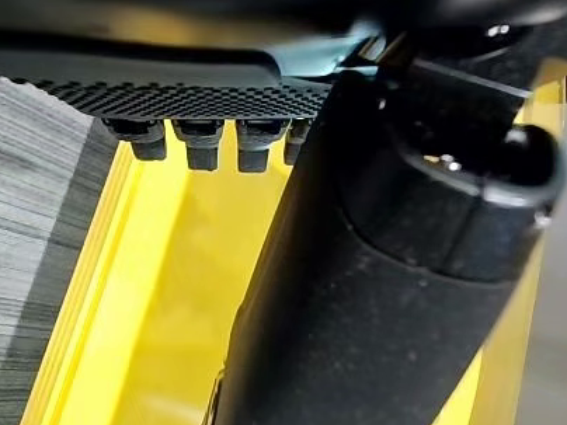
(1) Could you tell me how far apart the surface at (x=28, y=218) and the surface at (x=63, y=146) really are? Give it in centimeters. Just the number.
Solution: 12.1
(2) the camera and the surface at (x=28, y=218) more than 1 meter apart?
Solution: no
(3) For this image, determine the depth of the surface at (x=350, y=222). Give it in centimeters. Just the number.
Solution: 6.2
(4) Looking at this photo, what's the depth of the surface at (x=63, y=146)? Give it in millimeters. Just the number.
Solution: 628
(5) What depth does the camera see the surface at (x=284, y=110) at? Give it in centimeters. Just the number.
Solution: 9.9
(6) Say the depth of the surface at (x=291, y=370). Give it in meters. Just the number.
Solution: 0.073
